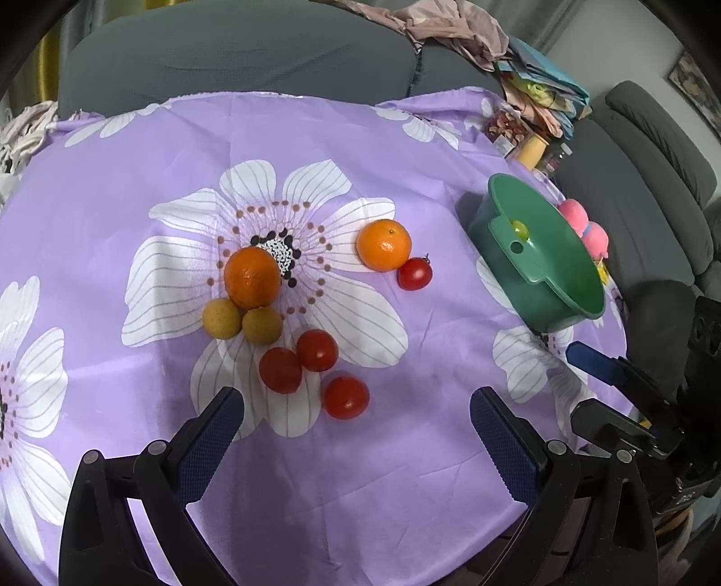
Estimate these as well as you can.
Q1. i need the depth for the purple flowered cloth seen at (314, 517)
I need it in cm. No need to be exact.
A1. 13

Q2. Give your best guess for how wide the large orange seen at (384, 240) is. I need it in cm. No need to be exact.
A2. 5

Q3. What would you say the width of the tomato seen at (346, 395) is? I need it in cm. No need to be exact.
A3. 3

